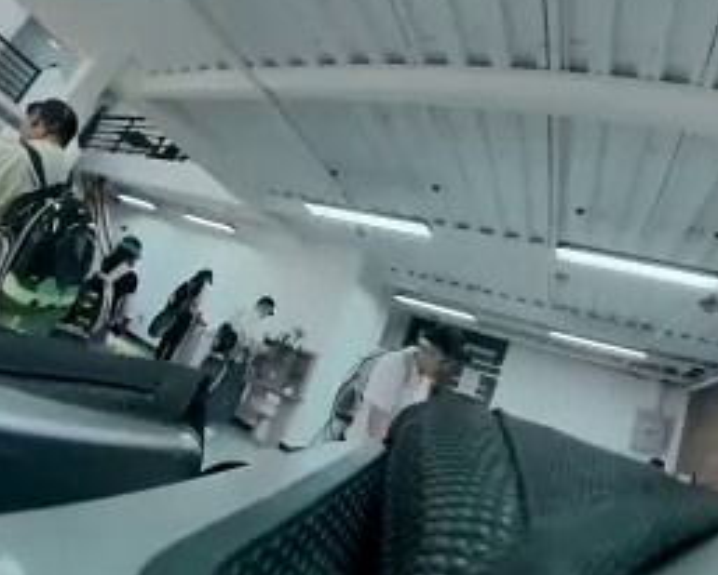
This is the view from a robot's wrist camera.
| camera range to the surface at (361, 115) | 2.81 m |
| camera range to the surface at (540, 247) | 3.65 m |
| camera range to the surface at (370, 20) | 1.95 m |
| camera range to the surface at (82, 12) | 2.72 m |
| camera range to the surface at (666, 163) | 2.00 m |
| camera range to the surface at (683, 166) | 1.95 m |
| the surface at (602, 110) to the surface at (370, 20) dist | 1.26 m |
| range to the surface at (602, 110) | 1.66 m |
